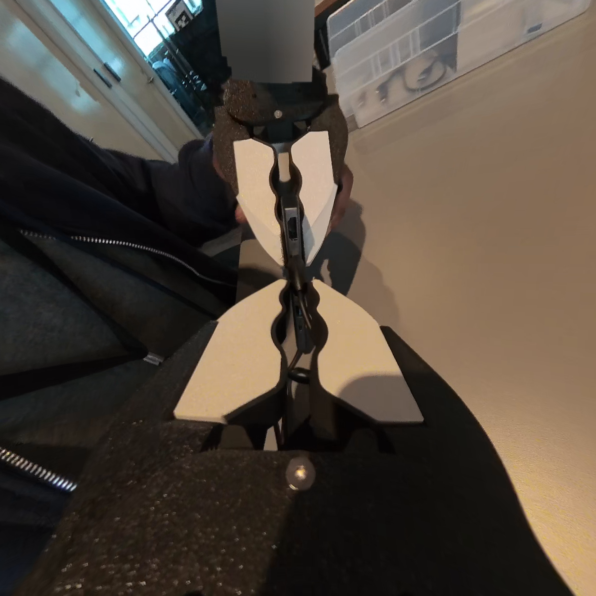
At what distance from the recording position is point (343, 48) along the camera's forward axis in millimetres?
303

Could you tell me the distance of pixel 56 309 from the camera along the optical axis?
189 mm

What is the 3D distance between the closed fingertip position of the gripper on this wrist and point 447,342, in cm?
11.9

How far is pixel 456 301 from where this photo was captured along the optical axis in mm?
191

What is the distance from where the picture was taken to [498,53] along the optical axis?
12.40 inches

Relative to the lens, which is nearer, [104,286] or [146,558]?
[146,558]

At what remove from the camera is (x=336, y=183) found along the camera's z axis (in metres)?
0.16

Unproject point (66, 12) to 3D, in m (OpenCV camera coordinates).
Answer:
(-2.124, -2.620, 2.295)

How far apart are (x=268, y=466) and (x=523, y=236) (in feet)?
0.80

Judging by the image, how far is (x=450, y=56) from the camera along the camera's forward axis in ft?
1.03

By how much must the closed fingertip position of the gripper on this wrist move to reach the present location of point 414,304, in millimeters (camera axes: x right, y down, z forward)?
(95, 13, 61)

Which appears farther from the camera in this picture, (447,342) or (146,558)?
(447,342)

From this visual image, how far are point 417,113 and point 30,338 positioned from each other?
1.552 feet

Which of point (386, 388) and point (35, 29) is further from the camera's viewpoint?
point (35, 29)

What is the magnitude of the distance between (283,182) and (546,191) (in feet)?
0.70

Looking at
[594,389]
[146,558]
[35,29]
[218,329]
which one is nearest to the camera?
[146,558]

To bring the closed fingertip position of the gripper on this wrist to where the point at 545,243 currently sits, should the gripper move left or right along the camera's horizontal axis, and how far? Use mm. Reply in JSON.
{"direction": "right", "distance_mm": 180}

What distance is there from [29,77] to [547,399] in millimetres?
3122

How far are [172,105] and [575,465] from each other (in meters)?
4.65

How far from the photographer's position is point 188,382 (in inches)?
2.81

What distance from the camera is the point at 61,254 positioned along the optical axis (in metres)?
0.21

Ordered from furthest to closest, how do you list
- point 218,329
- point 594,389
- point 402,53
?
point 402,53 → point 594,389 → point 218,329

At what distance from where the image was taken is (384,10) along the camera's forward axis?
411 mm

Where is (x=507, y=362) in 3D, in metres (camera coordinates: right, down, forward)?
(0.132, 0.040, 0.158)

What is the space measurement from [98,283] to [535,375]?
0.33 metres

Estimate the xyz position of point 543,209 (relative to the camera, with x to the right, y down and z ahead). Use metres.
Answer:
(0.192, -0.070, 0.196)

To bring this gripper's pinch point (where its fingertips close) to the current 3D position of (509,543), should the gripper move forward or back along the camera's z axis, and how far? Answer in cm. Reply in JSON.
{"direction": "back", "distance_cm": 9.9}
